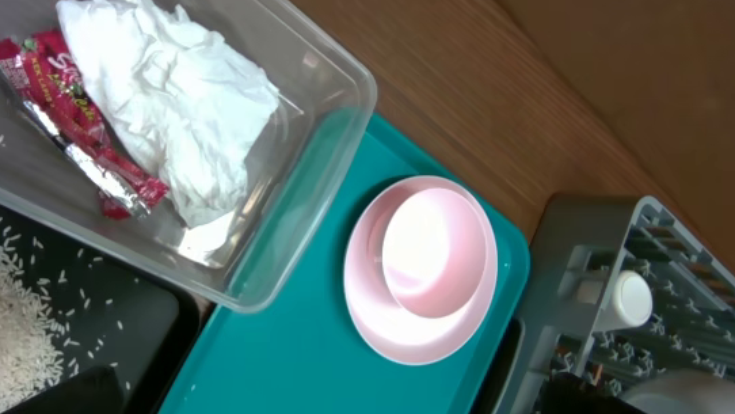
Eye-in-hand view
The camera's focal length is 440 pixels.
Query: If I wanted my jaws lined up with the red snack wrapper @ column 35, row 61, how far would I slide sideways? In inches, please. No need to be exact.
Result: Left 7 in.
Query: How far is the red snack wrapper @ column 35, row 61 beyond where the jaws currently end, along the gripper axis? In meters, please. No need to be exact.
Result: ~0.22 m.
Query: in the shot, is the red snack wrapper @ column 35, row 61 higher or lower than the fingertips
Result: Higher.
